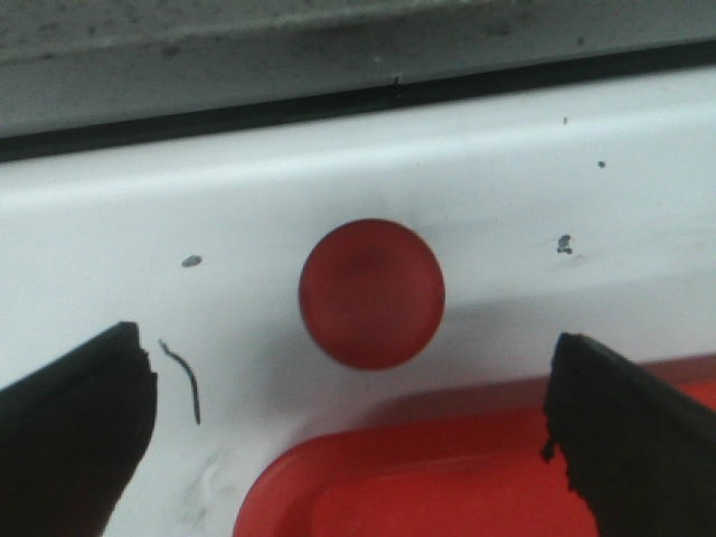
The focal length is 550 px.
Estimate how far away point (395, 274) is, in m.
0.143
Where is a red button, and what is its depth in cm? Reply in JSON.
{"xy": [371, 290], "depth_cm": 14.2}
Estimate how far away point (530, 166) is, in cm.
22.3
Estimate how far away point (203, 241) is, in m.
0.218
